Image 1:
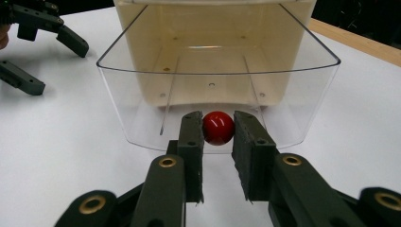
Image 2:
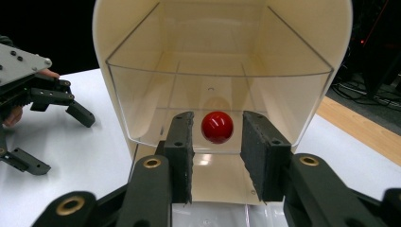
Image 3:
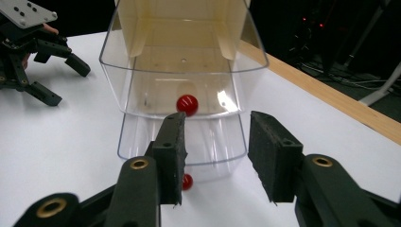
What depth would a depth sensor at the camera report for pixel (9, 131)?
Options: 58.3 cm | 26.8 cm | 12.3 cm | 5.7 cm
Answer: 26.8 cm
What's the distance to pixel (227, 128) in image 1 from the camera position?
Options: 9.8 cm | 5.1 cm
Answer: 9.8 cm
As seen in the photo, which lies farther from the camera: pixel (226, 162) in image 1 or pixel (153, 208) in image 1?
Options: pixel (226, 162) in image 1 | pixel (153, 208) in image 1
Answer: pixel (226, 162) in image 1
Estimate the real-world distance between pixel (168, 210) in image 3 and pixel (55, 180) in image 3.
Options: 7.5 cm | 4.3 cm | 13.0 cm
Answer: 13.0 cm
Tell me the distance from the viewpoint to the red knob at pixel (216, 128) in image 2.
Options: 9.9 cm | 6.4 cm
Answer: 9.9 cm
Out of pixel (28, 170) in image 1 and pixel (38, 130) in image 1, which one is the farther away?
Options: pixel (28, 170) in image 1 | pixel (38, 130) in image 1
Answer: pixel (38, 130) in image 1
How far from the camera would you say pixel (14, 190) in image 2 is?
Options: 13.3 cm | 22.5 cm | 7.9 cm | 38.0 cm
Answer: 22.5 cm
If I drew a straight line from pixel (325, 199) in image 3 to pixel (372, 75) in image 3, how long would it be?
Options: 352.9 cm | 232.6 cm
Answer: 232.6 cm
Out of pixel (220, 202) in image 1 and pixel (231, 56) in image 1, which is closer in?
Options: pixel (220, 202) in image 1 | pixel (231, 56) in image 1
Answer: pixel (220, 202) in image 1
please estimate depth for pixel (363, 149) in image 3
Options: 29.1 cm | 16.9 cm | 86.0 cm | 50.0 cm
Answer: 29.1 cm
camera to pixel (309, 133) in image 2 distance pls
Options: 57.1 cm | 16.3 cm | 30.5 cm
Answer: 30.5 cm
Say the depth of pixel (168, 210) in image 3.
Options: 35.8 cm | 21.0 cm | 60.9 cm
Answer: 21.0 cm
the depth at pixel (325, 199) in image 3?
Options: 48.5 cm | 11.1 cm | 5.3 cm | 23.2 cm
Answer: 5.3 cm
